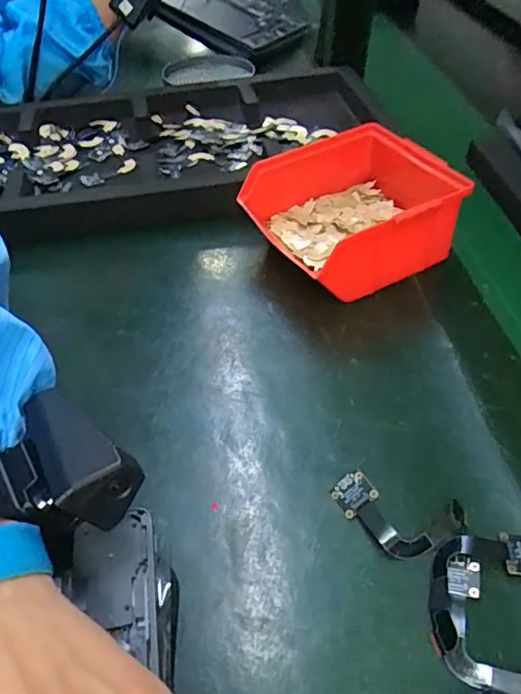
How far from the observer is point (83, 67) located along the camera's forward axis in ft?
2.008

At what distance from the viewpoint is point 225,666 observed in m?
0.234

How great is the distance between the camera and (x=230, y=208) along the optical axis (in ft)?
1.465

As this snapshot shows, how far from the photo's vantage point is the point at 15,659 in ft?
0.554

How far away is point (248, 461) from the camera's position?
0.998ft

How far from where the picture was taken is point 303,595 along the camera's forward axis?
0.255 meters

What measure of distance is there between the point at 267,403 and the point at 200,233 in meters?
0.195

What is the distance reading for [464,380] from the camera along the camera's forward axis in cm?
33.6

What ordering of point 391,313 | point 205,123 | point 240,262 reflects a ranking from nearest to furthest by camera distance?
1. point 391,313
2. point 240,262
3. point 205,123

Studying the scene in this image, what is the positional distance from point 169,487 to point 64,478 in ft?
0.305

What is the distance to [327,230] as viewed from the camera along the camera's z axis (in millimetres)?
419

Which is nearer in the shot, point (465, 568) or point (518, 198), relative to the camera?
point (465, 568)

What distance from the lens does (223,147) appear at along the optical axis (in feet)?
1.752

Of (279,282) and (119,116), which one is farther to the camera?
(119,116)

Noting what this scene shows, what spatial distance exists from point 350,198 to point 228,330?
157 millimetres

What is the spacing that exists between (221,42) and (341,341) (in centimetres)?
51.5

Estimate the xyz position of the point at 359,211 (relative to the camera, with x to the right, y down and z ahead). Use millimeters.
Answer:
(79, -108, 426)

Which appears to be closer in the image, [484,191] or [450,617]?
[450,617]

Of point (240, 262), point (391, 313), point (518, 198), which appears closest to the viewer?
point (391, 313)

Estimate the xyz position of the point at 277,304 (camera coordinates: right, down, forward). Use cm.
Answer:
(1.2, -3.2, 39.6)

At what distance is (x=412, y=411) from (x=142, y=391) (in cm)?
16.8

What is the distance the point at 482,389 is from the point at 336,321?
10.7cm

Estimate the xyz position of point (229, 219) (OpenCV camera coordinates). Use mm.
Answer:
(-26, -108, 452)
